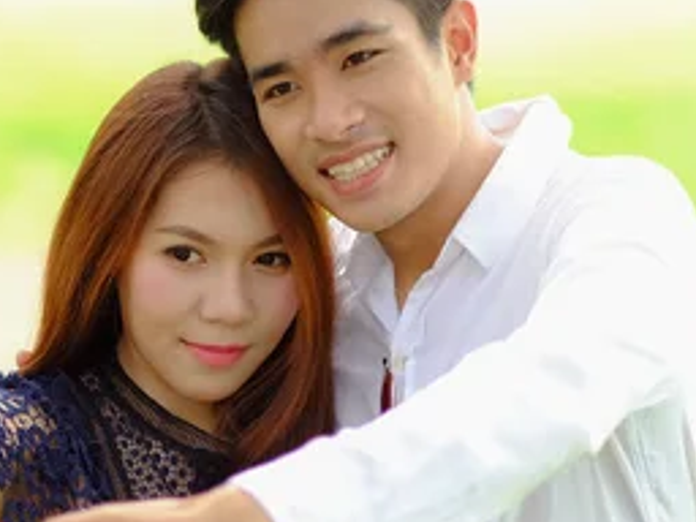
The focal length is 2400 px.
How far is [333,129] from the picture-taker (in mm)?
2781

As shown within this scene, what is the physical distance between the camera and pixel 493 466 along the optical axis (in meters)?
2.14

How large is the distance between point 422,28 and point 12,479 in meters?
0.74

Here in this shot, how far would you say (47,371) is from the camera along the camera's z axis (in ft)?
9.58

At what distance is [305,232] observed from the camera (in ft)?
9.43

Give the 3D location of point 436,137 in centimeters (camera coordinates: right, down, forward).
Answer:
(10, -15, 287)

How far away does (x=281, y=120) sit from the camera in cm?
283

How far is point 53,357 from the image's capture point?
292 cm

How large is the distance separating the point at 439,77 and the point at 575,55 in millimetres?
10256

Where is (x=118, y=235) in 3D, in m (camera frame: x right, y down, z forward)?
(-0.28, -0.03, 2.87)

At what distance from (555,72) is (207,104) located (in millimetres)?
9967

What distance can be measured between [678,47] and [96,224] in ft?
34.9

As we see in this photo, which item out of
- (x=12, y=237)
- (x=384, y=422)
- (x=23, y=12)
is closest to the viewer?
(x=384, y=422)

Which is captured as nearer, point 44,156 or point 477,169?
point 477,169

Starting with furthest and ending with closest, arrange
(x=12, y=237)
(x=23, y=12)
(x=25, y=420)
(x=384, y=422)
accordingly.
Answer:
(x=23, y=12)
(x=12, y=237)
(x=25, y=420)
(x=384, y=422)

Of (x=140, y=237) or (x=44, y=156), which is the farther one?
(x=44, y=156)

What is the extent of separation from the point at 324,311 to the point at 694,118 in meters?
9.39

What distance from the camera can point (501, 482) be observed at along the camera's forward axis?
7.05 feet

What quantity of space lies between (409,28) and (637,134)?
29.3ft

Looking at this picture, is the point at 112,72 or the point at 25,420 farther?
the point at 112,72

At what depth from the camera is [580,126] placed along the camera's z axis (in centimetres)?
1167

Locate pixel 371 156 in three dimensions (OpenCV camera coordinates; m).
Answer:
(0.03, -0.12, 2.82)

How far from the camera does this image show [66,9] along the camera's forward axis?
14.1m
